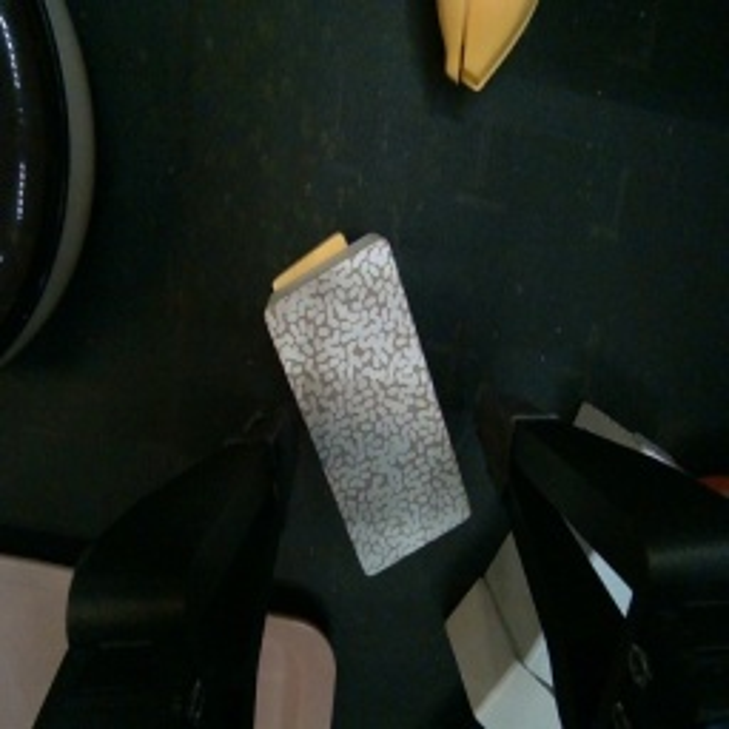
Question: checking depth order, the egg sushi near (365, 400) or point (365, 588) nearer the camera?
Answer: egg sushi near (365, 400)

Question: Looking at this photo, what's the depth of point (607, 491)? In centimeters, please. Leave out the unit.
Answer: 8.3

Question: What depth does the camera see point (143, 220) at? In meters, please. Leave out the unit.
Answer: 0.147

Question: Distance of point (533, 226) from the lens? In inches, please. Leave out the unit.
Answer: 6.5

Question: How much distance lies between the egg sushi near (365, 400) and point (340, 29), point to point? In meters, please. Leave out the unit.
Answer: 0.092

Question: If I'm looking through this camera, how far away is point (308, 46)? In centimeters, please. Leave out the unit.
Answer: 14.5

